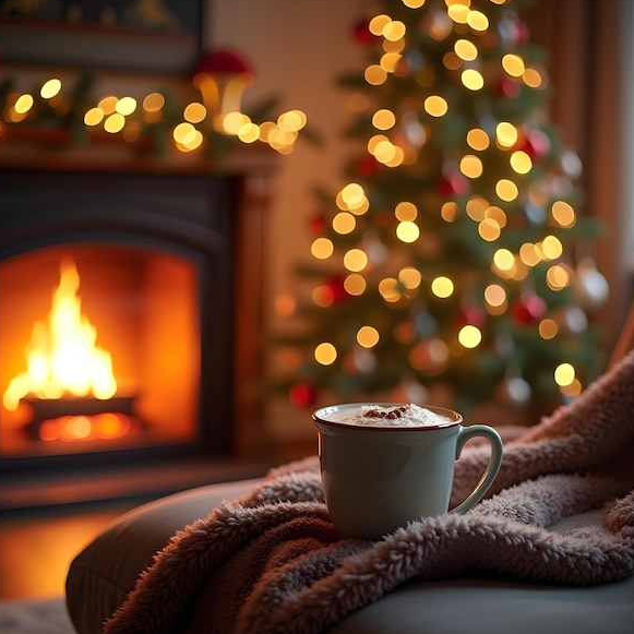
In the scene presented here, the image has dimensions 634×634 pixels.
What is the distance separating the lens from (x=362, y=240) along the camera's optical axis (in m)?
3.40

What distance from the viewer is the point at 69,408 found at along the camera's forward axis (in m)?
3.45

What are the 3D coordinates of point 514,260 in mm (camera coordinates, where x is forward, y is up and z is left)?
(3421, 192, -670)

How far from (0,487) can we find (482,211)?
1.80 meters

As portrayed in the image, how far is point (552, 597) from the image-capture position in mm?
897

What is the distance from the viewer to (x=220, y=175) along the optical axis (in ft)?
11.4

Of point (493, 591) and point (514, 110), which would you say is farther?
point (514, 110)

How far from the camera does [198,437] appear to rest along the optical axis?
3559mm

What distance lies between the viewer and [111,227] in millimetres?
3338

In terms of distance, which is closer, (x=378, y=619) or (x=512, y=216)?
(x=378, y=619)

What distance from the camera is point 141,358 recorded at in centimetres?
367

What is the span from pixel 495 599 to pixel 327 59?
10.8 ft

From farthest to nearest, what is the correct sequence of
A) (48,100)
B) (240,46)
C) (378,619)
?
(240,46), (48,100), (378,619)

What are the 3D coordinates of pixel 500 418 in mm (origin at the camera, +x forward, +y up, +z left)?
(4186, -421, -760)

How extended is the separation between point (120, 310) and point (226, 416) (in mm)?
537

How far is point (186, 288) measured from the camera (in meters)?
3.57

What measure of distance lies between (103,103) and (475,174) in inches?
49.2

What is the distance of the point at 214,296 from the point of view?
3.55 m

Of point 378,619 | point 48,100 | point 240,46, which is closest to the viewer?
point 378,619

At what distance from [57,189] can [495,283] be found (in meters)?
1.47

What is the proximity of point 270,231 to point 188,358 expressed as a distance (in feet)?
2.05

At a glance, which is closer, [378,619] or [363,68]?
[378,619]

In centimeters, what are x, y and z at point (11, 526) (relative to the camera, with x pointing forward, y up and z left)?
(295, -61, 89)
